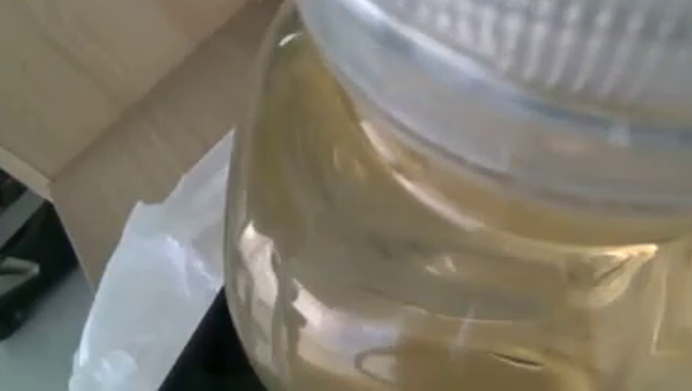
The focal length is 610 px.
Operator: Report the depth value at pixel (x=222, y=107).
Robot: Pixel (x=222, y=107) sits about 67 cm away.
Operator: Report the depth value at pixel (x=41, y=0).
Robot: Pixel (x=41, y=0) sits about 67 cm away.
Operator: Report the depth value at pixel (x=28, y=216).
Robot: Pixel (x=28, y=216) sits about 174 cm away.
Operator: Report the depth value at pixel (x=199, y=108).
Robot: Pixel (x=199, y=108) sits about 69 cm away.
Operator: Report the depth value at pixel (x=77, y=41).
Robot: Pixel (x=77, y=41) sits about 70 cm away.
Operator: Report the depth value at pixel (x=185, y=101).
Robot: Pixel (x=185, y=101) sits about 72 cm away.
